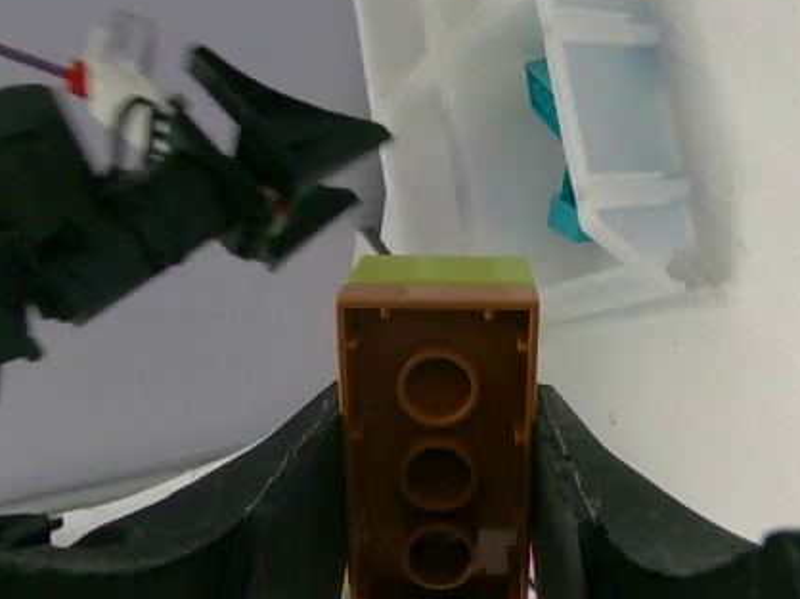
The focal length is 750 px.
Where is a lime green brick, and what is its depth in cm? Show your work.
Position in the image: (381, 268)
Opposite edges: (353, 269), (531, 269)
Size in pixels = 531 - 353 = 178 px
True size ≈ 3.2 cm
Depth = focal length * true size / size in pixels = 750 * 3.2 / 178 = 13.5 cm
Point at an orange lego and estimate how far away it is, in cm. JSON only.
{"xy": [437, 332], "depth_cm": 12.2}
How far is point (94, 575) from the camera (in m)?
0.047
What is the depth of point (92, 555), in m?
0.064
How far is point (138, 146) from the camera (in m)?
0.422
